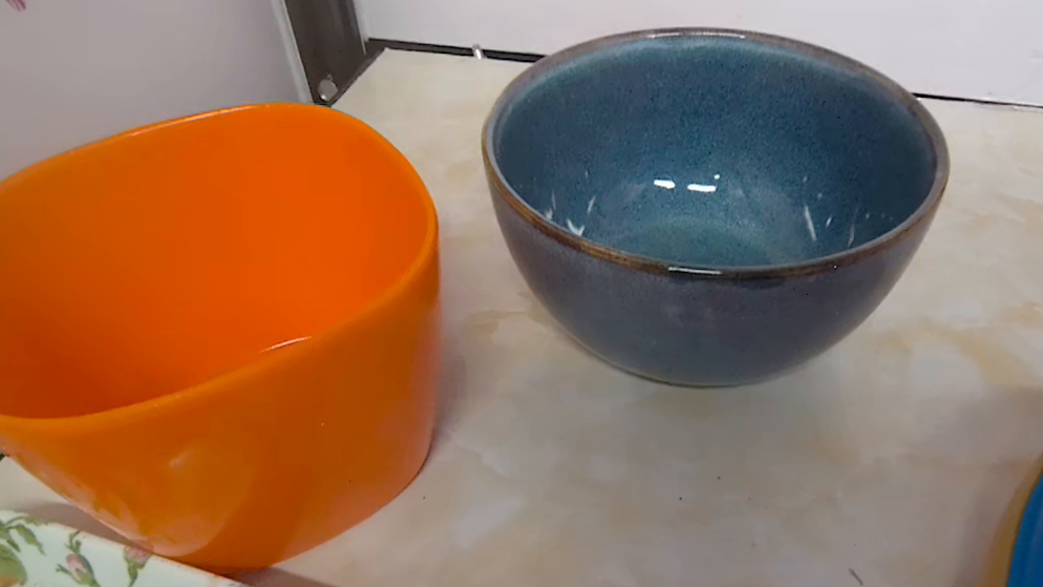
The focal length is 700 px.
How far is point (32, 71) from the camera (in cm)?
28.3
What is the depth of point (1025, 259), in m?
0.284
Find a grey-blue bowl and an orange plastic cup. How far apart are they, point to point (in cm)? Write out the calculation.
Grey-blue bowl: pixel (714, 172), depth ≈ 27.4 cm
Orange plastic cup: pixel (174, 308), depth ≈ 22.4 cm
Difference in the image plane ≈ 18.9 cm
Depth difference = 27.4 − 22.4 = 5.0 cm
Total distance = √(difference in the image plane² + depth difference²) = √(18.9² + 5.0²) = 19.6 cm
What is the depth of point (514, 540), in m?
0.200
